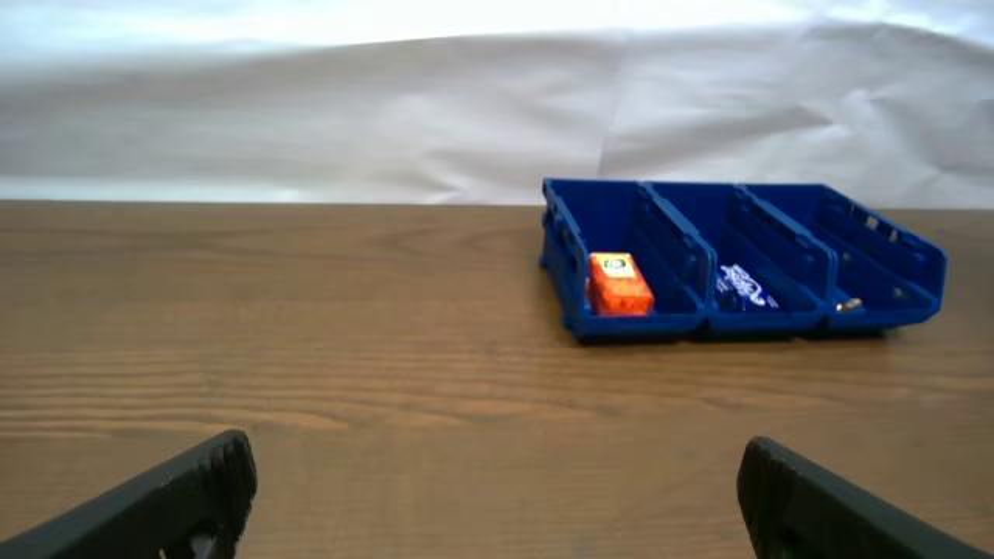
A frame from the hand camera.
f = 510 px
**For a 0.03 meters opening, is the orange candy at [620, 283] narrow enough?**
No.

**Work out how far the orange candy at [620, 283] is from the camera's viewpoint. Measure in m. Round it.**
0.40 meters.

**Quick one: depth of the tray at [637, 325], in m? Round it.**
0.39 meters.

